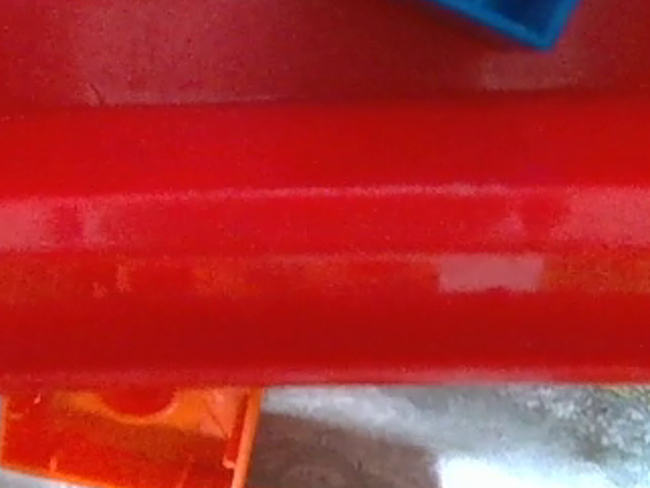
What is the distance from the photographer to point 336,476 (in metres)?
0.11

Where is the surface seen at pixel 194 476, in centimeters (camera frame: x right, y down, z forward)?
(-1.7, 3.0, 10.0)

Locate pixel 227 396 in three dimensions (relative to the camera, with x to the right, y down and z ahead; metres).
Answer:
(-0.012, 0.019, 0.099)

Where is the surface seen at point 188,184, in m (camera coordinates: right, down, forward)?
(-0.010, -0.004, 0.056)

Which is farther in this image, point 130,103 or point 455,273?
point 130,103

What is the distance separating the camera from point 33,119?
0.09 metres

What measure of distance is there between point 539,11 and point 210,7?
39 millimetres

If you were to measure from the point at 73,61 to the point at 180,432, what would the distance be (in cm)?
4.8

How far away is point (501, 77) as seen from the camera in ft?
0.31

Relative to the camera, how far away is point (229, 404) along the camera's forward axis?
0.10 meters

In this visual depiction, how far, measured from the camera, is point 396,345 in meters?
0.07

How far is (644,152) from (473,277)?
0.053 feet

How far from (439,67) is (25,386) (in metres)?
0.06

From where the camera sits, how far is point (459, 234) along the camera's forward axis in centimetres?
5.5

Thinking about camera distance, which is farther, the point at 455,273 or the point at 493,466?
the point at 493,466

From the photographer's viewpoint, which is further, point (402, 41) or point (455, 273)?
point (402, 41)

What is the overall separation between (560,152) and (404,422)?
0.06 m

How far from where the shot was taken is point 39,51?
3.73 inches

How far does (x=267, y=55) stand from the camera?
0.311ft

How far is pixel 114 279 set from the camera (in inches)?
2.42

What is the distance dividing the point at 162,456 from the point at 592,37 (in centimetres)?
7.4
